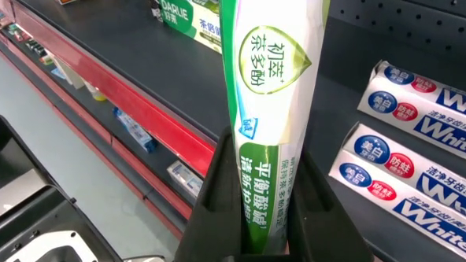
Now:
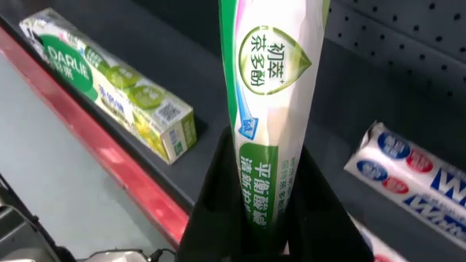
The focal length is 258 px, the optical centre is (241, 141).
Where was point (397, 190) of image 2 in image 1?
[407, 116]
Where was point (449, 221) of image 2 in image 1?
[457, 136]
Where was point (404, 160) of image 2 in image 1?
[410, 84]
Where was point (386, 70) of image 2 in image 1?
[387, 36]
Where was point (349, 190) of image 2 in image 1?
hidden
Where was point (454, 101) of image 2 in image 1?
[453, 52]
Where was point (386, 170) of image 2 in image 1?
[395, 96]
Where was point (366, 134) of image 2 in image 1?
[373, 70]
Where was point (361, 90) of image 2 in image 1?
[367, 52]
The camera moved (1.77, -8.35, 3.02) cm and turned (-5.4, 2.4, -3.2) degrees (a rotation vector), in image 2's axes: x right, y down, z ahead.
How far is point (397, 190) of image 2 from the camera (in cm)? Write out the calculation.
Same point in image 1: (407, 116)
Lens distortion: small
Corrected for the turn = (407, 116) rotated by (5.4, -2.4, 3.2) degrees = (396, 101)
Parallax in y = 101 - 190 = -89 px
Pixels from centre = 101 - 141 = -40 px
Depth = (focal length * move down - pixels from centre * move ahead) / parallax = (258 * (-8.35) - (-40) * 3.02) / (-89) = (-2154.3 - (-120.8)) / (-89) = -2033.5 / (-89) = 22.8 cm
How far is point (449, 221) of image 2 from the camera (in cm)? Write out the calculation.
Same point in image 1: (457, 136)
Lens distortion: small
Corrected for the turn = (457, 136) rotated by (5.4, -2.4, 3.2) degrees = (441, 124)
Parallax in y = 124 - 221 = -97 px
Pixels from centre = 124 - 141 = -17 px
Depth = (focal length * move down - pixels from centre * move ahead) / parallax = (258 * (-8.35) - (-17) * 3.02) / (-97) = (-2154.3 - (-51.34)) / (-97) = -2102.96 / (-97) = 21.7 cm
